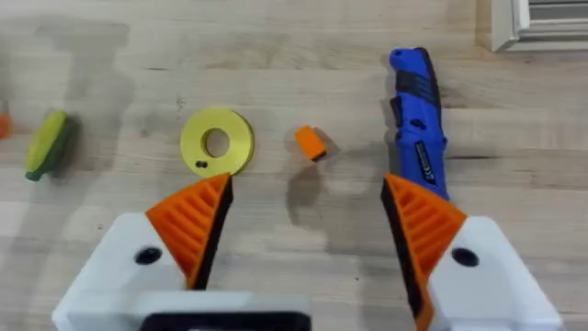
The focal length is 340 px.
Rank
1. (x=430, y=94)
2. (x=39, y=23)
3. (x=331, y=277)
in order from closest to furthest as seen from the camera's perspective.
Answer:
(x=430, y=94), (x=331, y=277), (x=39, y=23)

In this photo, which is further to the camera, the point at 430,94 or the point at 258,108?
the point at 258,108

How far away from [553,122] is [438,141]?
0.496 ft

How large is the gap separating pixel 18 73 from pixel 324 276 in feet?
1.63

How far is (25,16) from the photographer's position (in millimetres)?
465

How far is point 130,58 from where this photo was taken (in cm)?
44.8

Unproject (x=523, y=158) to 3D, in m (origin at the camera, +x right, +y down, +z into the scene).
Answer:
(0.268, -0.002, 0.400)

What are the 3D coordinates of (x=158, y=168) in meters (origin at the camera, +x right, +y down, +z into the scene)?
(-0.182, 0.011, 0.439)

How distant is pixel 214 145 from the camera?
431 mm

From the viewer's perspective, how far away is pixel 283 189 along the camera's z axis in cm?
42.4

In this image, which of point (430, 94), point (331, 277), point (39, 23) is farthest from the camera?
point (39, 23)

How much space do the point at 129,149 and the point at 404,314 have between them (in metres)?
0.41

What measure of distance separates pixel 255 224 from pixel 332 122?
0.527 feet

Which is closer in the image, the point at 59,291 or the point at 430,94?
the point at 430,94

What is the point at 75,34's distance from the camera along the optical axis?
0.46m

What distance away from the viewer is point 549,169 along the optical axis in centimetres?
39.6

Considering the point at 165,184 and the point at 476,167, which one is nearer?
the point at 476,167

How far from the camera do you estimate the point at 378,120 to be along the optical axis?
0.42 m

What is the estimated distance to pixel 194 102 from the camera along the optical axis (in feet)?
1.44

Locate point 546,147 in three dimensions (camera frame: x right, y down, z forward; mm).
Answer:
(294, -15, 398)

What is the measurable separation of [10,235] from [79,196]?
0.11 metres

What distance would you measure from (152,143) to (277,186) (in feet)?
0.57

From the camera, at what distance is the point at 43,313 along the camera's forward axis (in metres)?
0.45
